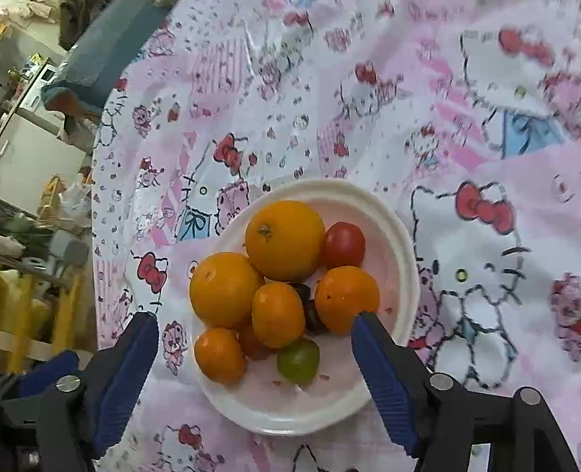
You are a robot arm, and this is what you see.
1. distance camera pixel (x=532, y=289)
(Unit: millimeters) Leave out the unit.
156
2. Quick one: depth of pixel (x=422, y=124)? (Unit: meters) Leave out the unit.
0.238
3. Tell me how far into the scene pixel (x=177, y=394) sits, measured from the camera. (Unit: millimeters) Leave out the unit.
274
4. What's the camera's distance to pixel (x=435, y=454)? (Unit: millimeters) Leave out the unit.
54
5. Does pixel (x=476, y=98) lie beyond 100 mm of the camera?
yes
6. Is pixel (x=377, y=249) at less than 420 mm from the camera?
yes
